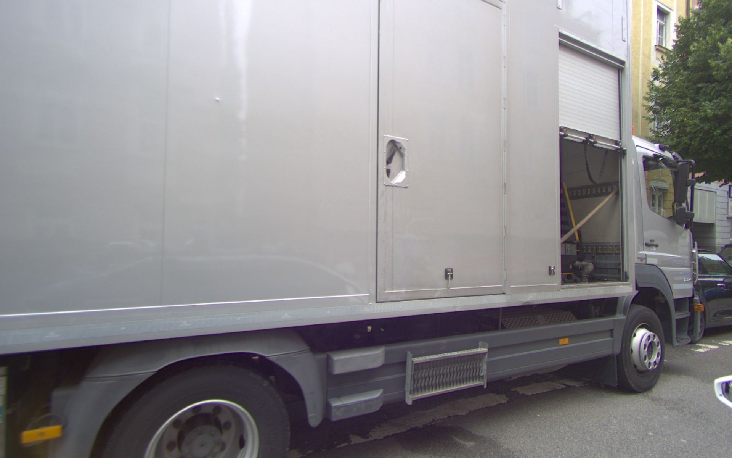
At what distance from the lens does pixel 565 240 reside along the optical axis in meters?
3.71

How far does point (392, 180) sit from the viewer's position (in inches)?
90.6

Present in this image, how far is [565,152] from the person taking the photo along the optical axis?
13.6 ft

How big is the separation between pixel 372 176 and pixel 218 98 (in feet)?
2.93

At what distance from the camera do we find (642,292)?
3607 mm

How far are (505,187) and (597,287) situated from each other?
1.36 metres

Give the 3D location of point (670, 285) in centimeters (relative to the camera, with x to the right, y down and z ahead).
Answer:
(344, 59, 429)

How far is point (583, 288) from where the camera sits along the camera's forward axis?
125 inches

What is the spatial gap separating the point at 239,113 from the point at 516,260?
6.71ft

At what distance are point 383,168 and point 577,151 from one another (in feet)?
8.98

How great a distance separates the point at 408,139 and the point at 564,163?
2.66 m

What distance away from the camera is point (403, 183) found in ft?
7.66

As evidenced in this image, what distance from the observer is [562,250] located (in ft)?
9.95

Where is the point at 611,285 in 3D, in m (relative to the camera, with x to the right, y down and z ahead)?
(2.18, 0.46, 3.37)

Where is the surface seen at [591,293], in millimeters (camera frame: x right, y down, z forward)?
(1884, 502, 3172)

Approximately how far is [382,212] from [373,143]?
1.30 feet

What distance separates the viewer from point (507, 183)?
277 centimetres

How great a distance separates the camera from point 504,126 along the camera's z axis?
272cm
